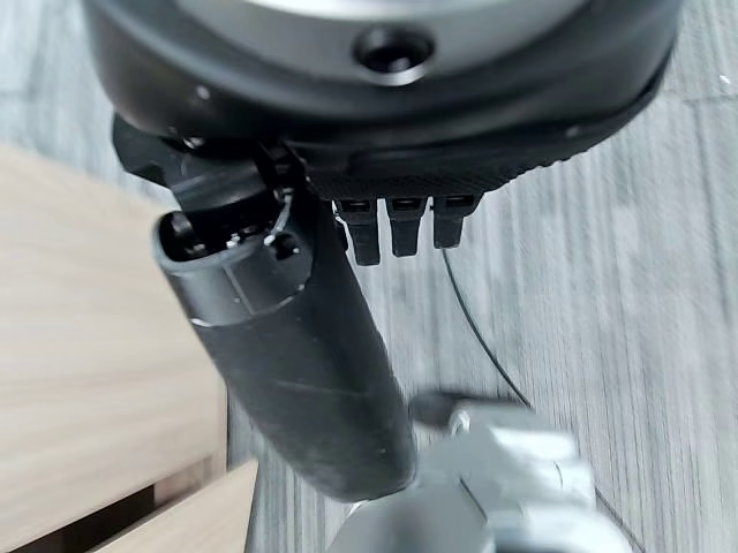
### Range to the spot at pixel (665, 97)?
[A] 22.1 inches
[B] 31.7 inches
[A] 22.1 inches

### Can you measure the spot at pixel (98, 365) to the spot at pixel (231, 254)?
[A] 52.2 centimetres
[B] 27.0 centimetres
[A] 52.2 centimetres

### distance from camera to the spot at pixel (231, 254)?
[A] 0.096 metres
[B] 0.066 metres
[B] 0.066 metres

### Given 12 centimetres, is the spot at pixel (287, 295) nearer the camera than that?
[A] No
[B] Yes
[B] Yes

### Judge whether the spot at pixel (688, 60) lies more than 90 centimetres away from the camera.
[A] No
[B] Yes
[A] No

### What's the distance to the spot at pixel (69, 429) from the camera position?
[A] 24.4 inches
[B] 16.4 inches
[B] 16.4 inches

